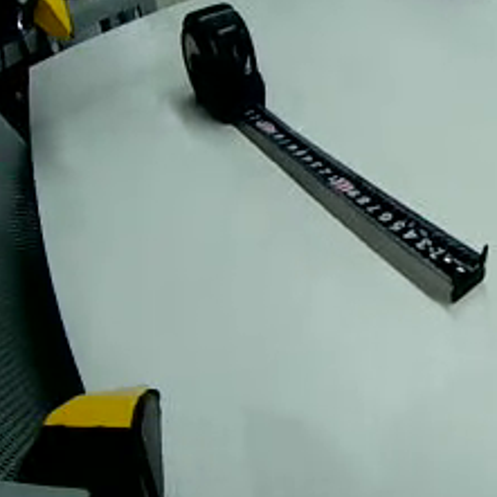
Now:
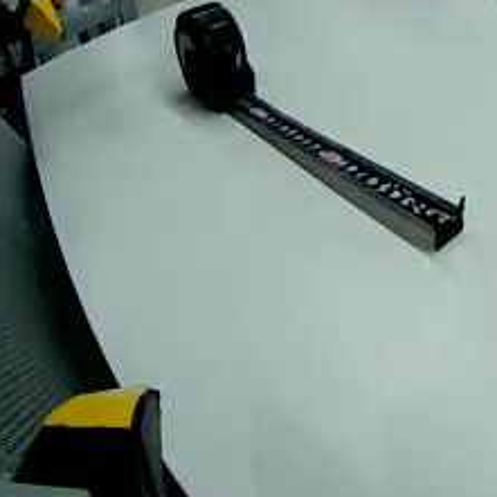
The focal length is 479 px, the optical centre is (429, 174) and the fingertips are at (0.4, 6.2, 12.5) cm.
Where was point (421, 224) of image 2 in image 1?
[438, 272]
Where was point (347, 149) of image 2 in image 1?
[359, 177]
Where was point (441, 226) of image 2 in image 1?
[460, 275]
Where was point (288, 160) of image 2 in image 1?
[296, 184]
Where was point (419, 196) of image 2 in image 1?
[437, 239]
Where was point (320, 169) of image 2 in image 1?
[330, 199]
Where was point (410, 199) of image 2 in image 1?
[426, 241]
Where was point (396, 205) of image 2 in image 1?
[411, 248]
